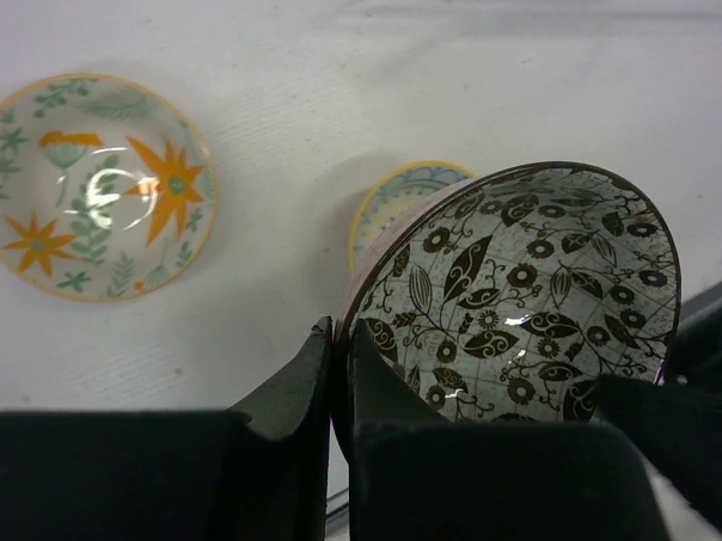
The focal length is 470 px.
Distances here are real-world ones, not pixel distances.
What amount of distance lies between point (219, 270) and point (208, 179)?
0.08m

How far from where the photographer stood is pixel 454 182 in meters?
0.33

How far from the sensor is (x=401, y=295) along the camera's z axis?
0.17 meters

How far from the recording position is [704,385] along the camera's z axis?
47.7cm

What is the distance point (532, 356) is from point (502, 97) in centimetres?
26.8

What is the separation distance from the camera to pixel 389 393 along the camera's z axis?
3.40 inches

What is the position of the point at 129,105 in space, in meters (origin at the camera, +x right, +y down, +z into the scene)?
(-0.129, -0.092, 0.259)

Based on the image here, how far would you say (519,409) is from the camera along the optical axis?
0.18 meters

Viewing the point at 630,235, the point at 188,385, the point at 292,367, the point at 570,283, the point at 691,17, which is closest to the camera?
the point at 292,367

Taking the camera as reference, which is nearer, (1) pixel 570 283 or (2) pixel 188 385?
(1) pixel 570 283

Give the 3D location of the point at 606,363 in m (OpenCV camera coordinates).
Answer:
(0.093, 0.035, 0.174)

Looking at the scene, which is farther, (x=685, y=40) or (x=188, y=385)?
(x=685, y=40)

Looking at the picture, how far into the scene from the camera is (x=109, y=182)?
290mm

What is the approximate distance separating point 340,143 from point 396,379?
27.5cm

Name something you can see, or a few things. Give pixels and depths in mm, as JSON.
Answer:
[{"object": "black floral bowl", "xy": [514, 307], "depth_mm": 189}]

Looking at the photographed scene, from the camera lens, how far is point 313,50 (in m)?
0.33

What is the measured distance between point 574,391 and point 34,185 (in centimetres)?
30.0

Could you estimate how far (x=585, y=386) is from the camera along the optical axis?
178 mm
